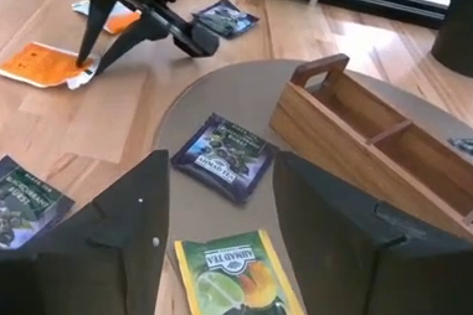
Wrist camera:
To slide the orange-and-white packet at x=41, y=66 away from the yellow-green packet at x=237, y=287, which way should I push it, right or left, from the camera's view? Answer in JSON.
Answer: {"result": "left"}
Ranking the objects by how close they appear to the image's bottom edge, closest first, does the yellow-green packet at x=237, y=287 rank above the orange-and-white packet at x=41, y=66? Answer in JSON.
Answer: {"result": "yes"}
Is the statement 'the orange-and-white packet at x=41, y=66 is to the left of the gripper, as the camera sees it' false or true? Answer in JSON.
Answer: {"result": "true"}
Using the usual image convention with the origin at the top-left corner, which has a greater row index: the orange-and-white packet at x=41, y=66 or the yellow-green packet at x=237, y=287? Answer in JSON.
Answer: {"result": "the yellow-green packet"}
